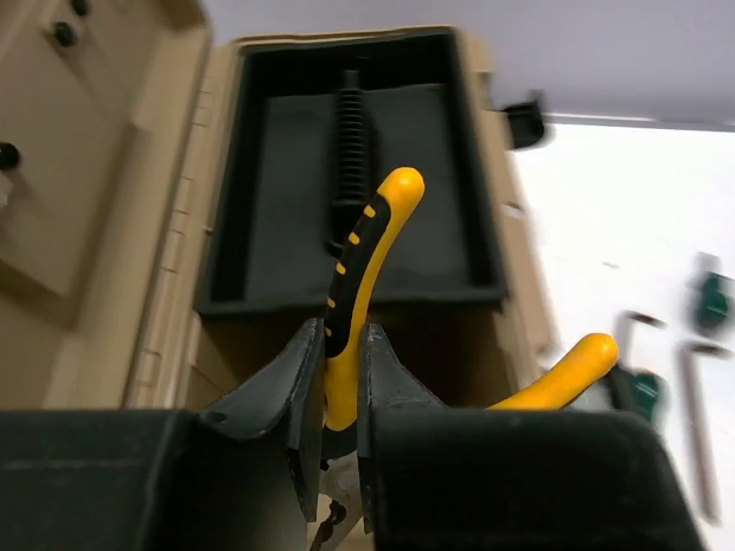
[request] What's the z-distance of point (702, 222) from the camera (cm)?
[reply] around 53.1 cm
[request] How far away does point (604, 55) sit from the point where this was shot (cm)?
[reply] around 56.6 cm
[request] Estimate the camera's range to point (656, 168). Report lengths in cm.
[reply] around 57.2 cm
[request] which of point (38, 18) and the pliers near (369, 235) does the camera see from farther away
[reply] point (38, 18)
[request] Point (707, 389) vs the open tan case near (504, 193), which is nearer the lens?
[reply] the open tan case near (504, 193)
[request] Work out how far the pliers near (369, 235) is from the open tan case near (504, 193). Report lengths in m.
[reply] around 0.227 m
